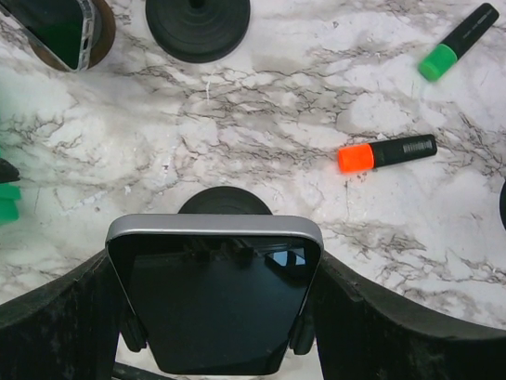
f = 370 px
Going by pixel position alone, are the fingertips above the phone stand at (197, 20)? no
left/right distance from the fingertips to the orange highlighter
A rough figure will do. right 144 millimeters
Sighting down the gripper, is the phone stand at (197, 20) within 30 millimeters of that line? no
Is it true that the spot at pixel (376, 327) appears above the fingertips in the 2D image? no
